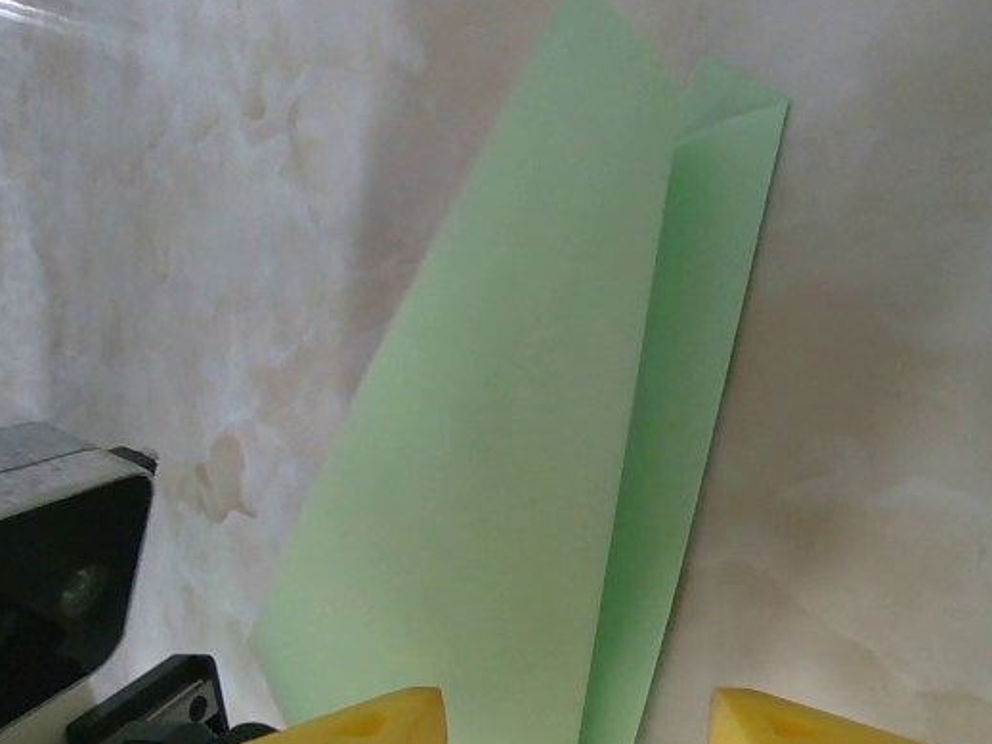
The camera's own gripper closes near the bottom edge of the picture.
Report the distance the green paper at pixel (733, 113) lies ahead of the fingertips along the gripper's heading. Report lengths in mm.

42 millimetres

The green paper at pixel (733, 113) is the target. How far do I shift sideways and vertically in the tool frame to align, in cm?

2.1 centimetres to the right, 6.8 centimetres up

